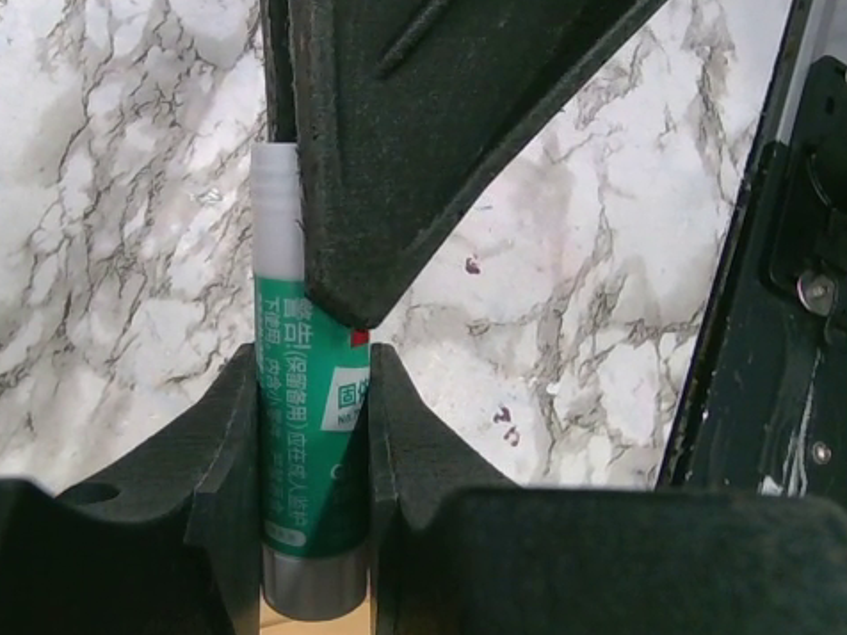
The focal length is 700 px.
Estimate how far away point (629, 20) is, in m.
0.10
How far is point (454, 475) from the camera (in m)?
0.08
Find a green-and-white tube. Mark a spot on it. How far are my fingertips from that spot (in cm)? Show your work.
Where the fingertips would meet: at (321, 362), depth ≈ 14.9 cm
Green-and-white tube: at (314, 361), depth ≈ 11.0 cm
Forward = object depth - fingertip depth = 11.0 - 14.9 = -3.9 cm
Right of the fingertips ≈ 0.1 cm
Down from the fingertips ≈ -0.5 cm
Total distance = √(forward² + right² + down²) = √((-3.9)² + 0.1² + (-0.5)²) = 3.9 cm
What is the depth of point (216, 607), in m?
0.08
